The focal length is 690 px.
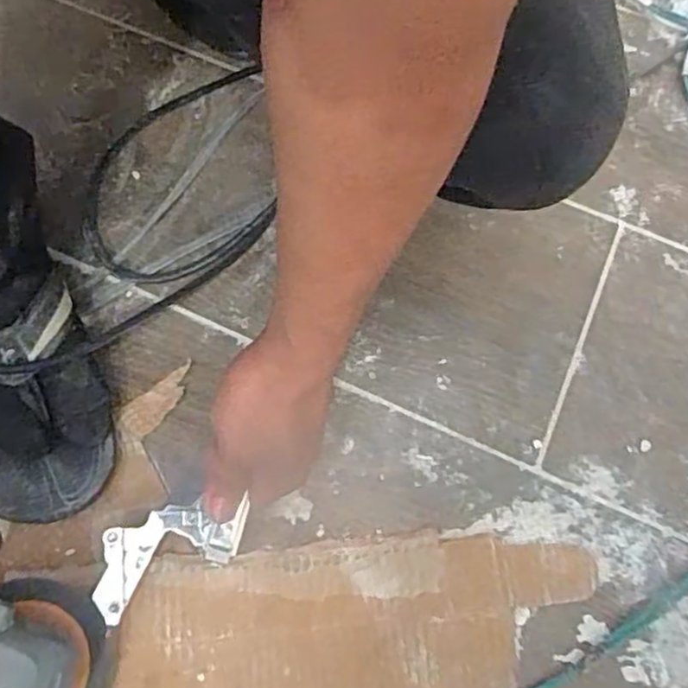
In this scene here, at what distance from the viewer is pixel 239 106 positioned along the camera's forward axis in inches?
20.98

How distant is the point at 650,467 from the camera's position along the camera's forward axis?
0.457 metres

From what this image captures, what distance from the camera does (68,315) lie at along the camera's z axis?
43.3 cm

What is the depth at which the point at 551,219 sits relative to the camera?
0.512 metres

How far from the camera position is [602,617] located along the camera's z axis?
42.6 cm

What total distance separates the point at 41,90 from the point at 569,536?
1.674 feet

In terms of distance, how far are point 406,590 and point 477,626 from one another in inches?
1.84

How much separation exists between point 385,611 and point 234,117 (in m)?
0.372

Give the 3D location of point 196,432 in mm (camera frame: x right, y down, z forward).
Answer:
(-97, 58, 455)

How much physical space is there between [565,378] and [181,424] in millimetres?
262

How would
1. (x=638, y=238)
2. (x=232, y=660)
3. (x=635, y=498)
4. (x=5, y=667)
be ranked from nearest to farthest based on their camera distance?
(x=5, y=667) < (x=232, y=660) < (x=635, y=498) < (x=638, y=238)

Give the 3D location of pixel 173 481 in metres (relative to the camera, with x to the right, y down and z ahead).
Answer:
(-0.110, 0.088, 0.443)

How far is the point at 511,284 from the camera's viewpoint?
1.635ft

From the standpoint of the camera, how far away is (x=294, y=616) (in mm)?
420

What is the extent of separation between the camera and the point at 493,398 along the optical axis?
469mm

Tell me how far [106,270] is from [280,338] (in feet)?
0.636

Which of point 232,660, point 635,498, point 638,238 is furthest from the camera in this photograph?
point 638,238

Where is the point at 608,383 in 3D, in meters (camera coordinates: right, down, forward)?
(0.181, 0.027, 0.475)

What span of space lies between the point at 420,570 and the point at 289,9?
0.327 metres

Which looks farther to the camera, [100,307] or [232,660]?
[100,307]

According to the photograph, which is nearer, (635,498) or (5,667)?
(5,667)

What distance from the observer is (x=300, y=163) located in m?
0.278

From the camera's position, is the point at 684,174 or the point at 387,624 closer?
the point at 387,624
